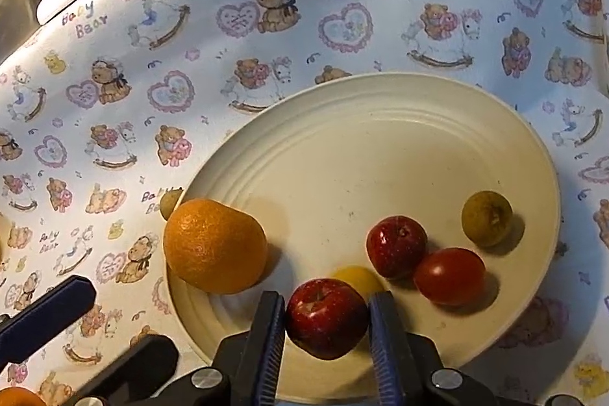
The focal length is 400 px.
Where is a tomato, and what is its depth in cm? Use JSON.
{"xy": [450, 277], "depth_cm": 14.6}
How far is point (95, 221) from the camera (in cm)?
28.7
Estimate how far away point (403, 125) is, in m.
0.227
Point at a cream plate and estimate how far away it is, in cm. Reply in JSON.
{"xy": [343, 156], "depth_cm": 23.1}
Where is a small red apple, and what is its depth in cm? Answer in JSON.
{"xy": [328, 317], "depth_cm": 11.2}
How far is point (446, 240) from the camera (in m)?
0.177
